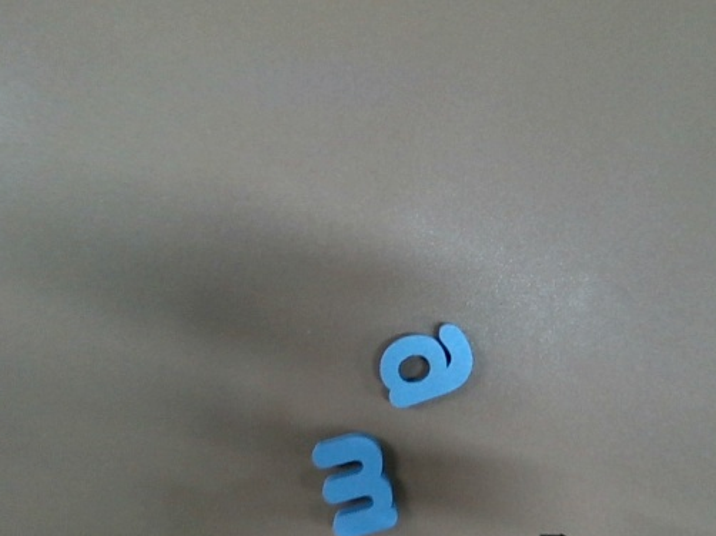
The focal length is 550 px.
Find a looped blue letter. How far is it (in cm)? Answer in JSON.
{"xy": [447, 352], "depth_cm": 19.9}
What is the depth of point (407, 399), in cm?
19.7
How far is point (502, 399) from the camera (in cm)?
20.5
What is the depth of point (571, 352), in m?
0.205
